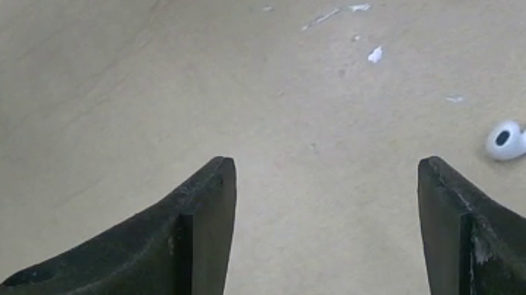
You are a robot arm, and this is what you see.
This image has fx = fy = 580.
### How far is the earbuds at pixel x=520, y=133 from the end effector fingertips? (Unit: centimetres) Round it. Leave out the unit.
10

